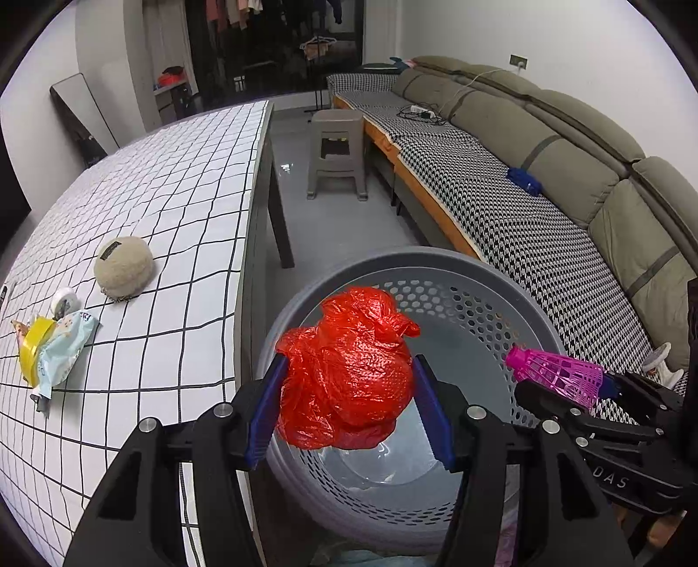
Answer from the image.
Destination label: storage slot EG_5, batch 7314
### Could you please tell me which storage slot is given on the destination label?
The storage slot on the label is EG_5.

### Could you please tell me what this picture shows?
It shows a room with a table on the left, a long cushioned sofa on the right, and a gripper holding a red plastic bag over a grey basket between them.

### The beige fuzzy pouch near [124, 266] vs the spot at pixel [572, 334]: is the first one nearer the camera?
yes

### How distant is the spot at pixel [572, 334] from the beige fuzzy pouch near [124, 266], in mm?
about 806 mm

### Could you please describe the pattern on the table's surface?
The table's surface is white with a grid of dark lines.

### Along the viewing direction, how far away is the crumpled red plastic bag near [349, 366], in mm?
about 105 mm

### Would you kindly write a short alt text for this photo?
A gripper holds a crumpled red plastic bag above a round grey basket.

### Calculate the distance from the grid-cloth table near [144, 209] to the crumpled red plastic bag near [349, 366]. Use mm.
about 376 mm

